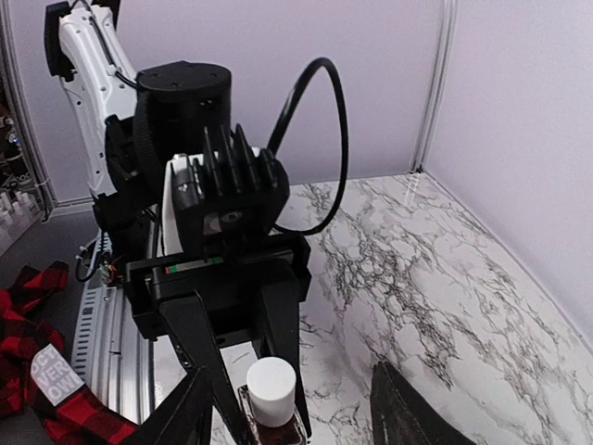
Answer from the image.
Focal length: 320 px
1. Please report the left/right offset of the white cap @ <272, 375> from the gripper. (Unit: centimetres) Reply in plain English.
About 0.6 cm left.
2. Give the vertical distance between the gripper's pointing direction and the white cap @ <272, 375> in the hand-mounted camera view. (Unit: centimetres) Reply in plain English.
Looks like 0.6 cm up.
